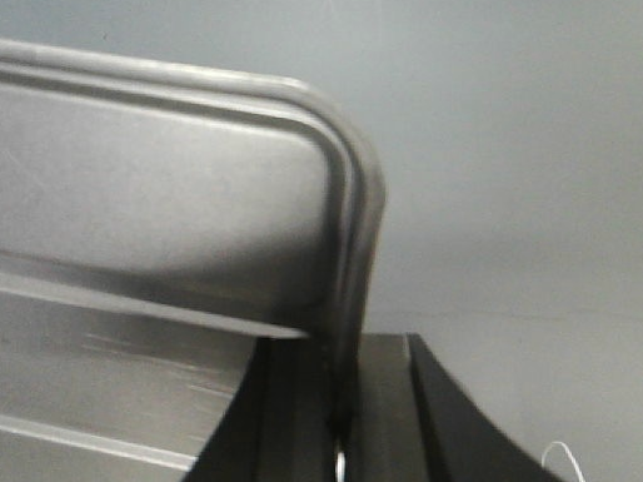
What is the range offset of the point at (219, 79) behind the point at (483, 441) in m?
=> 0.025
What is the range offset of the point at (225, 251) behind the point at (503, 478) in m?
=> 0.044
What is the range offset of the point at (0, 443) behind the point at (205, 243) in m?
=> 0.051
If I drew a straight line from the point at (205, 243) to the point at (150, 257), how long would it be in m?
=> 0.012
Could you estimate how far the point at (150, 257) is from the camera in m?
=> 0.120
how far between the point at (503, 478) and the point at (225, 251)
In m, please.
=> 0.064
